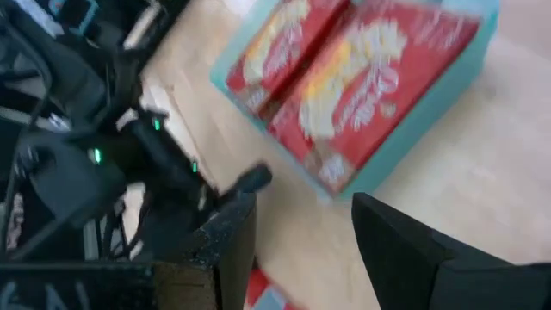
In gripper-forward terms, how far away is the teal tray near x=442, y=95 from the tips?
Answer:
5.0 in more.
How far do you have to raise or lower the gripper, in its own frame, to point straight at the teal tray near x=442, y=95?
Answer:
It's 1.0 in up.
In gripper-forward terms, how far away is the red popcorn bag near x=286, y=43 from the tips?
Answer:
9.3 in more.
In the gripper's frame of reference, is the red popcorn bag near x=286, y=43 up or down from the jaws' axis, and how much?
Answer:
The gripper should go 2.6 in up.
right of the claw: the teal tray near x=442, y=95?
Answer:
Yes.
